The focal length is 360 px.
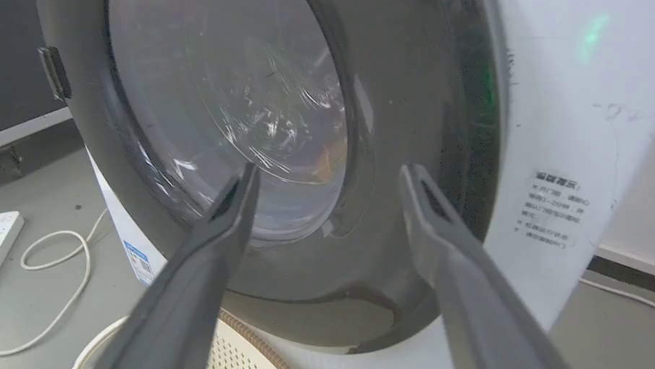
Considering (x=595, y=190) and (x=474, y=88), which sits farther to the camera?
(x=595, y=190)

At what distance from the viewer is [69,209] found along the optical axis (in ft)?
3.034

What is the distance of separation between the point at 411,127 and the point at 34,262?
93.7cm

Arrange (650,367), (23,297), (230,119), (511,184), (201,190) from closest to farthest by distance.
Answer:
(511,184), (230,119), (201,190), (650,367), (23,297)

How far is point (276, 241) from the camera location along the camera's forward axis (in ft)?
1.114

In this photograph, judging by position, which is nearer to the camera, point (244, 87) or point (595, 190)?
point (595, 190)

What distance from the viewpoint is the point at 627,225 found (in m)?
0.694

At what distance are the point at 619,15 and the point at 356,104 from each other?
13.2cm

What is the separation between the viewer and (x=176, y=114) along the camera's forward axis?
16.02 inches

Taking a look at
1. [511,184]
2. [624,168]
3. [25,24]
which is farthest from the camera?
[25,24]

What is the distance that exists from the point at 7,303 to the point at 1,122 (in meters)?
0.508

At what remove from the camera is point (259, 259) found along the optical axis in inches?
13.74

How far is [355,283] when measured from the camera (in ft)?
0.888

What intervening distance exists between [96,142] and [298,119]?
28.0 cm

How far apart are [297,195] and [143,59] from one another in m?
0.230

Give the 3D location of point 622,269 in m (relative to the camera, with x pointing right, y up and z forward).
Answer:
(0.610, -0.176, 0.736)

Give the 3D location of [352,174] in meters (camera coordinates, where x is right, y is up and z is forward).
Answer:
(0.016, 0.007, 0.237)

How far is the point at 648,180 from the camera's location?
2.085 ft

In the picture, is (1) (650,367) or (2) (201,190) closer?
(2) (201,190)

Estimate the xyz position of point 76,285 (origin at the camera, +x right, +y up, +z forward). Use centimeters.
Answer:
(-52.2, -21.1, 73.3)

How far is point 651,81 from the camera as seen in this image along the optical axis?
15.6 centimetres

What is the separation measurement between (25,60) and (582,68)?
121.5 cm

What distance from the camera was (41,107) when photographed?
0.971 metres
